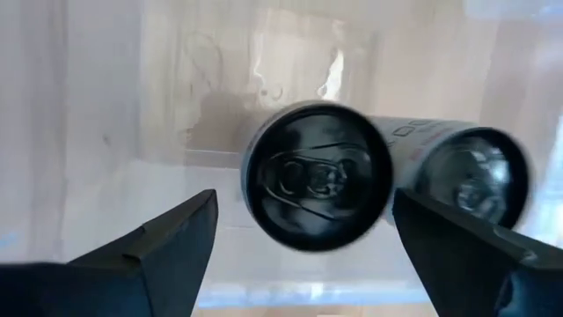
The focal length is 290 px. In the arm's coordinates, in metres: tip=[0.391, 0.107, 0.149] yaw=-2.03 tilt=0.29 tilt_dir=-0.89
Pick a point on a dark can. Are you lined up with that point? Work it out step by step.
Dark can: pixel (317, 176)
Spot straight below the gripper: (307, 207)
Error right in the picture ≈ 0.003 m
Error up in the picture ≈ 0.013 m
Picture right, in the arm's axes = (cos(yaw), sin(yaw)) = (cos(-2.03), sin(-2.03)) = (-0.443, -0.896)
Picture up, in the arm's axes = (-sin(yaw), cos(yaw)) = (0.896, -0.443)
Move = error right · picture right + error up · picture up = 0.003 · (-0.443, -0.896) + 0.013 · (0.896, -0.443) = (0.010, -0.008) m
New position = tip + move = (0.391, 0.107) + (0.010, -0.008) = (0.401, 0.099) m
Length of the move = √(0.010² + (-0.008)²) = 0.013 m
Lined up (within 0.02 m)? 0.013 < 0.02, so yes
